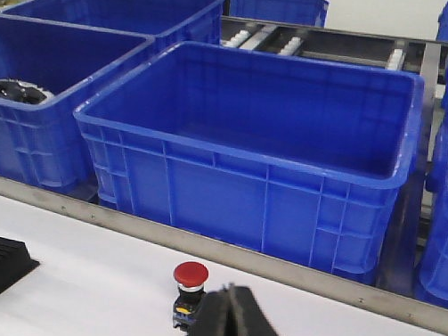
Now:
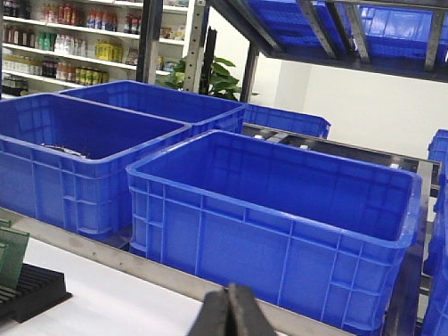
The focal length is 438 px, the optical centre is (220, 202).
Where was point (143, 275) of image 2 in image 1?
[117, 227]
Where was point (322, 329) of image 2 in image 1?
[311, 274]
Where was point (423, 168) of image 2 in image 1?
[430, 52]
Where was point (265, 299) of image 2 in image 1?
[248, 247]
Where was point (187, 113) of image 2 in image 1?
[156, 16]
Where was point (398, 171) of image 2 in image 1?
[397, 73]
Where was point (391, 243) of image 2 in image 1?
[383, 183]
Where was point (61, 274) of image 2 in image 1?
[22, 244]
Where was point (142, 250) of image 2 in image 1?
[112, 202]
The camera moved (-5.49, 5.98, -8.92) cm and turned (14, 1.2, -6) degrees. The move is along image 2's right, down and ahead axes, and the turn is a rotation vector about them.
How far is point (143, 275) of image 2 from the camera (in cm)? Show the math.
Same point in image 1: (117, 227)
Lens distortion: small
Without the rotation = (117, 227) rotated by (-14, -1.2, 6) degrees = (95, 326)
Parallax in y = 326 - 275 = 51 px
Pixels from centre = 326 - 202 = 124 px
Depth = (focal length * move down - pixels from centre * move ahead) / parallax = (438 * 5.98 - 124 * (-8.92)) / 51 = (2619.24 - (-1106.08)) / 51 = 3725.32 / 51 = 73.0 cm
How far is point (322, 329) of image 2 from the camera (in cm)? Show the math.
Same point in image 1: (311, 274)
Lens distortion: small
Without the rotation = (311, 274) rotated by (-14, -1.2, 6) degrees = (294, 400)
Parallax in y = 400 - 329 = 71 px
Pixels from centre = 400 - 202 = 198 px
Depth = (focal length * move down - pixels from centre * move ahead) / parallax = (438 * 5.98 - 198 * (-8.92)) / 71 = (2619.24 - (-1766.16)) / 71 = 4385.4 / 71 = 61.8 cm
